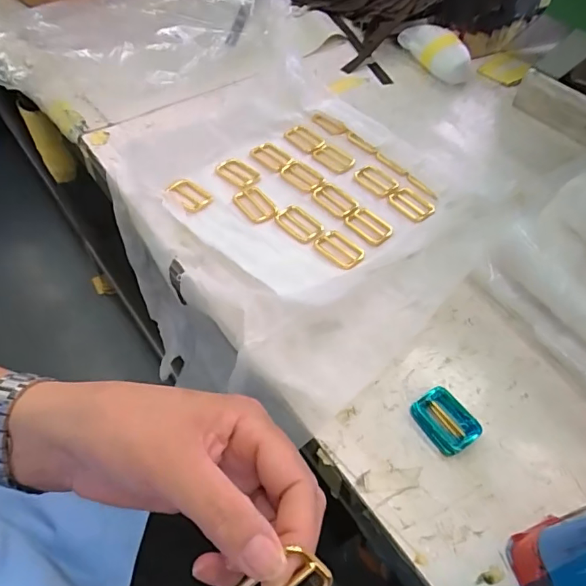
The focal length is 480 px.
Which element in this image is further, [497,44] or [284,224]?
[497,44]

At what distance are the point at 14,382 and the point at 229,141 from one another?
364 mm

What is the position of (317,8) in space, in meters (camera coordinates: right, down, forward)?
(0.038, -0.443, 0.751)

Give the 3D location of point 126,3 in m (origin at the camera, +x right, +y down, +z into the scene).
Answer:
(-0.232, -0.402, 0.671)

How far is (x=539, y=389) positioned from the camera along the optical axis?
37.0 centimetres

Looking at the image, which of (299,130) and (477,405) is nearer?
(477,405)

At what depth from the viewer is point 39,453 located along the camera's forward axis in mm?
247

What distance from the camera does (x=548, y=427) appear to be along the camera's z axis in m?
0.353

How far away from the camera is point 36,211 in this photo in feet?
5.549

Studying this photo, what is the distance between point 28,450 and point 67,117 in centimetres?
43.6

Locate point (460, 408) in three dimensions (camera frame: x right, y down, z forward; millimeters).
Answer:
(120, 82, 345)

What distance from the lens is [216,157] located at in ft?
1.691

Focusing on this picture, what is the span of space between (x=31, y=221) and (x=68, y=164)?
2.674ft

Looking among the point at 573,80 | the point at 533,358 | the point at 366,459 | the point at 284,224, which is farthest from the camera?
the point at 573,80

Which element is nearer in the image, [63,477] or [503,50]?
[63,477]

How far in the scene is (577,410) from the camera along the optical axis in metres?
0.361

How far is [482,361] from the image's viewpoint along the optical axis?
0.383 m

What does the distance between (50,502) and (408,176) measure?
1.428 ft

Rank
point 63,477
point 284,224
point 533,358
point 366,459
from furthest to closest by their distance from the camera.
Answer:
point 284,224
point 533,358
point 366,459
point 63,477

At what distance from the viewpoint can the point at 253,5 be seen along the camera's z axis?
2.264 ft

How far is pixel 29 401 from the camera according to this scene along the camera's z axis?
255 mm

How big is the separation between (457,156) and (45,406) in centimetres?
50.6

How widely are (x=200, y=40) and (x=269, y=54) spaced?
102 millimetres
